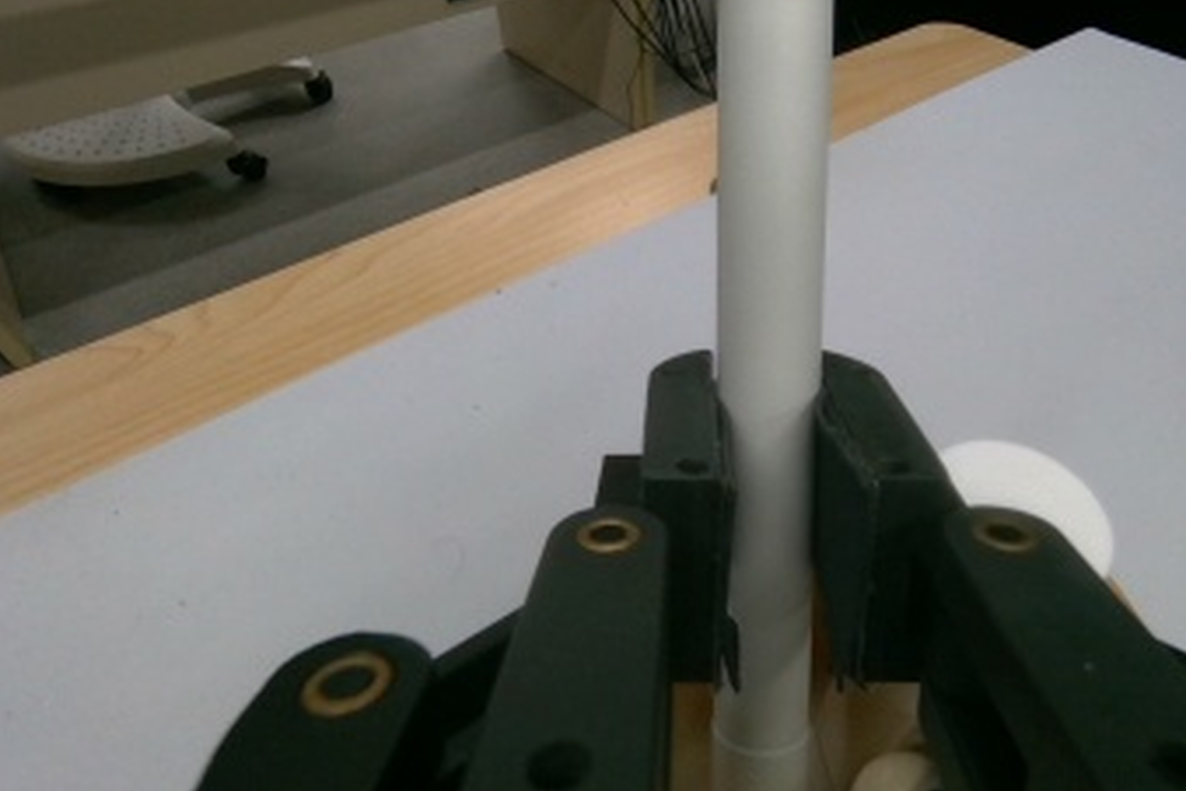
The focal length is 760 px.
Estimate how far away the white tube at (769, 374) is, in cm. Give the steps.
True size ≈ 1.2 cm
Endpoints: (720, 374), (822, 374)
Apparent size = 822 − 720 = 102 px
Depth = focal length × true size / apparent size = 760 × 1.2 / 102 = 8.9 cm
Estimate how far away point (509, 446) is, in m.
0.23
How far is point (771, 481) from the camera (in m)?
0.09
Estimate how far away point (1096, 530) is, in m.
0.09
